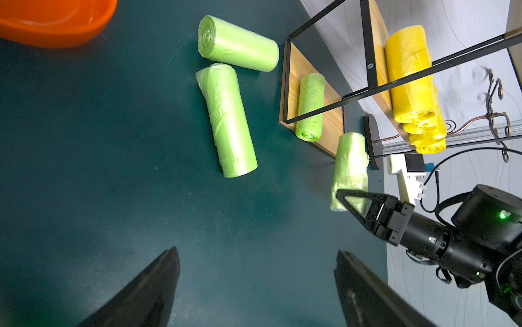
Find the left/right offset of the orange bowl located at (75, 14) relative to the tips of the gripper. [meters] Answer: Looks like 0.167 meters to the left.
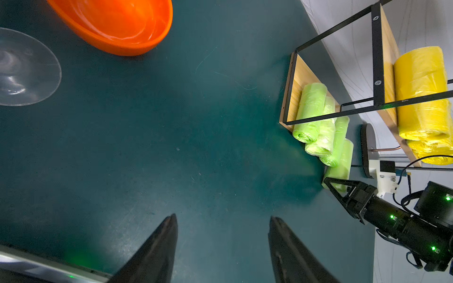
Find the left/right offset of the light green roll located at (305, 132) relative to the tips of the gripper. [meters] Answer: Looks like 0.175 meters to the right.
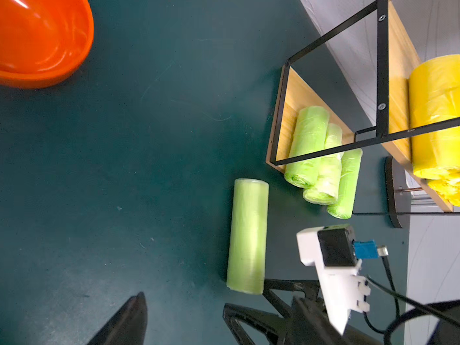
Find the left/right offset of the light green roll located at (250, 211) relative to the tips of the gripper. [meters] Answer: Looks like 0.040 meters to the right.
